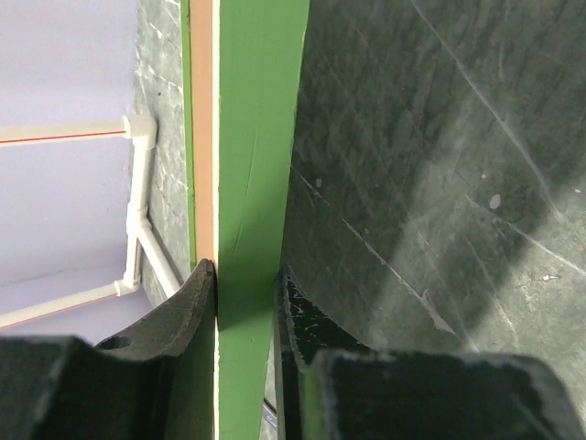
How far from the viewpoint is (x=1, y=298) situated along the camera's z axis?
2.423 feet

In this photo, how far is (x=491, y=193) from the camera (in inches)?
8.87

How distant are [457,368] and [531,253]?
0.212 metres

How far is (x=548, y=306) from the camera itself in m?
0.213

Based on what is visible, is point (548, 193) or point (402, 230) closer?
point (548, 193)

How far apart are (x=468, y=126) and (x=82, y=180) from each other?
0.685m

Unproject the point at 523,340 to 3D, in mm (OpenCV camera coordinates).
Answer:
(128, 67, 226)

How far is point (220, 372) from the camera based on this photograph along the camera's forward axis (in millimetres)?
141

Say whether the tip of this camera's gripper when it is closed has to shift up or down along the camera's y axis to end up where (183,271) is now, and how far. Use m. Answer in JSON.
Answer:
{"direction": "down", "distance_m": 0.063}

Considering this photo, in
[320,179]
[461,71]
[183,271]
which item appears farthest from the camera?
[183,271]

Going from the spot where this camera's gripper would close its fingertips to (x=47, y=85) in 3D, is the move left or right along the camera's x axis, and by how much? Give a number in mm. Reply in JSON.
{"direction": "left", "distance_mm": 357}

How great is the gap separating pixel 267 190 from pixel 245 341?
0.183ft

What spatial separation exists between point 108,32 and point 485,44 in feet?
1.827

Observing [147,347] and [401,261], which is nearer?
[147,347]

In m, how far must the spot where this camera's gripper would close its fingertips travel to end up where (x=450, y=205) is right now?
0.149

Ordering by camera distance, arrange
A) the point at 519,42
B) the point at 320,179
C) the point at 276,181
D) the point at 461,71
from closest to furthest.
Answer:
1. the point at 276,181
2. the point at 519,42
3. the point at 461,71
4. the point at 320,179

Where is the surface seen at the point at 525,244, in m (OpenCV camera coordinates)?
(0.123, 0.013, 0.216)

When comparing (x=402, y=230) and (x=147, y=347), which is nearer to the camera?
(x=147, y=347)

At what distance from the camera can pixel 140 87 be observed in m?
0.620

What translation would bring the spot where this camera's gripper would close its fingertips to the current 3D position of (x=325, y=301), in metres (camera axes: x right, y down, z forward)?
(0.044, 0.054, 0.205)

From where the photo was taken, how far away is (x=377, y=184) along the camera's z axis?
0.938 ft

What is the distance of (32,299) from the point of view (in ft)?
2.477

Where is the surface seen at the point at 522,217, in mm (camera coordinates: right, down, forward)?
(120, -1, 215)

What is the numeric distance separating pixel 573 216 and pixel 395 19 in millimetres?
152

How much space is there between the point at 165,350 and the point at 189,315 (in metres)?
0.023

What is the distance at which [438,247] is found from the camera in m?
0.257

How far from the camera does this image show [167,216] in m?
0.623
